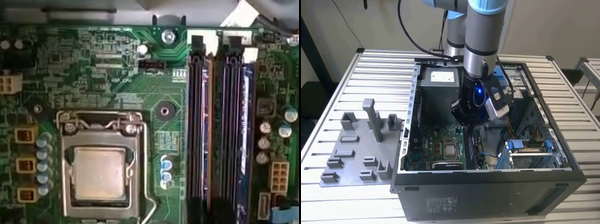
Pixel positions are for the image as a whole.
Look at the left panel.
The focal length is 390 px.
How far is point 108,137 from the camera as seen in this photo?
0.227 meters

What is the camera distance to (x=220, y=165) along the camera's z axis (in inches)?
8.38

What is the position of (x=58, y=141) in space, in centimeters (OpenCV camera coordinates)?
(-5.3, 1.7, 23.1)

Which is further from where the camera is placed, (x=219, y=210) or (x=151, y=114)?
(x=151, y=114)

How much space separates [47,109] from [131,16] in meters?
0.073

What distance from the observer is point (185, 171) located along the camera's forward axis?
227 mm

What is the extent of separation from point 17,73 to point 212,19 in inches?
4.64

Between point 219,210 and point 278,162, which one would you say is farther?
point 278,162

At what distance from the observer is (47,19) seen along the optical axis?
0.739 ft

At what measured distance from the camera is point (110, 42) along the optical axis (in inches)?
8.72

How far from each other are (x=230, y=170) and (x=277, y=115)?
0.043 m

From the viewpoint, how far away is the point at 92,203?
23.5cm

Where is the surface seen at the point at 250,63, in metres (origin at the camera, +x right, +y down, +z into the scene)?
(0.053, -0.026, 0.198)

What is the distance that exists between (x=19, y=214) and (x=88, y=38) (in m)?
0.116

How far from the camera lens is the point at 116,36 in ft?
0.724

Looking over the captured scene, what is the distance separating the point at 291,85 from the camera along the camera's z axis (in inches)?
8.65

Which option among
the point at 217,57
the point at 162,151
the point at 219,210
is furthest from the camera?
the point at 162,151
